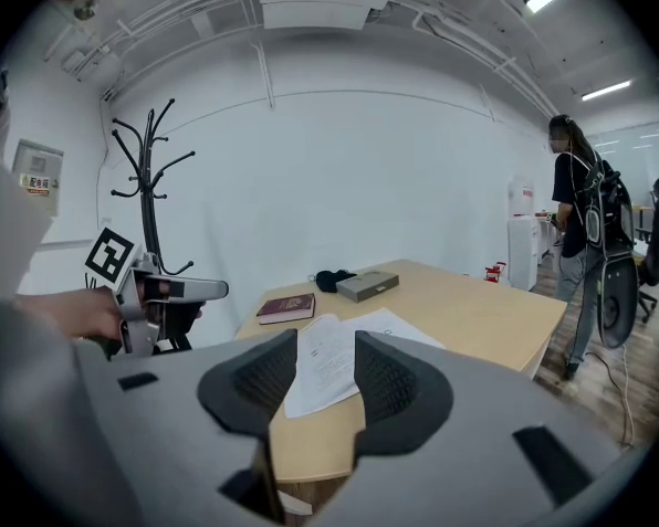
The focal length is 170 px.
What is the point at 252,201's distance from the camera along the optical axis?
97.7cm

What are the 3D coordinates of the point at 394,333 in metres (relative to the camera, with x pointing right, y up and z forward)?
(0.168, -0.184, 0.408)

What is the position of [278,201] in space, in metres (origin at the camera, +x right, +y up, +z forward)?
(-0.331, 0.396, 1.002)

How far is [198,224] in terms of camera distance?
942mm

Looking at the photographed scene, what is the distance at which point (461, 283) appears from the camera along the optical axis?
583 millimetres

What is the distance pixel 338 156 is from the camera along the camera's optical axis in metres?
1.009

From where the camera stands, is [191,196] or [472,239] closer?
[191,196]

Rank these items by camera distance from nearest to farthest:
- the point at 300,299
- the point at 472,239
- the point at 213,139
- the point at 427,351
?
the point at 427,351, the point at 300,299, the point at 213,139, the point at 472,239

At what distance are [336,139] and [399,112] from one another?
0.663m

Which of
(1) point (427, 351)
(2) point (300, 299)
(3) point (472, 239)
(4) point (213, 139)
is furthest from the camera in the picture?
(3) point (472, 239)

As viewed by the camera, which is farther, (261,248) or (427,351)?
(261,248)

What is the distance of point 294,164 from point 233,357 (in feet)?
3.796

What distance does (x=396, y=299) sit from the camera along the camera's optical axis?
1.999 feet

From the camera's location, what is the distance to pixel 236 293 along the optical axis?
105.7 cm

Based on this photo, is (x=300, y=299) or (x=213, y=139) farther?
(x=213, y=139)

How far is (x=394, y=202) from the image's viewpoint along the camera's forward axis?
1.122 m

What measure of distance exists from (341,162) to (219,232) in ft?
3.100

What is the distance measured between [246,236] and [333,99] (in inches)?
47.23

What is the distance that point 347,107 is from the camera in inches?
37.43

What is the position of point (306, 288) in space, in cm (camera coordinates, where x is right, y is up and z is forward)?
(-13.2, -14.9, 96.9)

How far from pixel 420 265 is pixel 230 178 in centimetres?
133.2

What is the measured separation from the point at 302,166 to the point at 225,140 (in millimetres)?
596

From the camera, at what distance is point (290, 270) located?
42.72 inches
